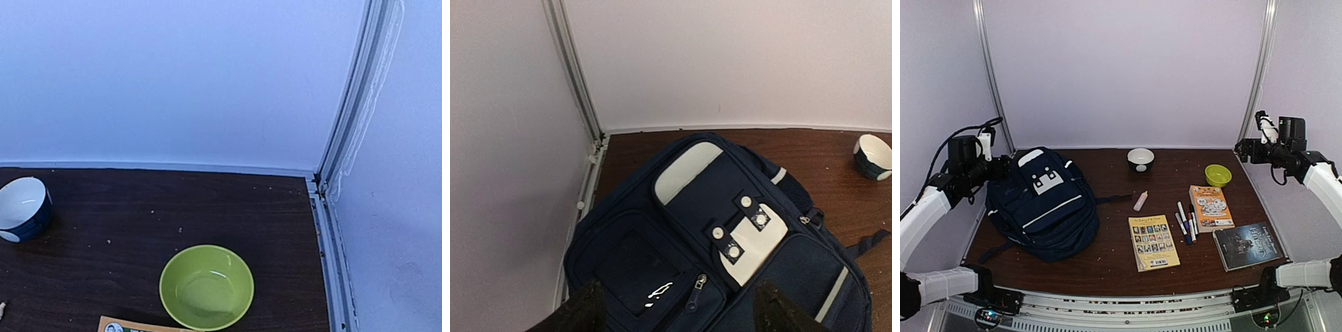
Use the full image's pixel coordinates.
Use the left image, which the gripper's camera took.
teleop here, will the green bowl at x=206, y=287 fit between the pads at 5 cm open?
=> no
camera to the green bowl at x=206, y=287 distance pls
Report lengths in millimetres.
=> 384 mm
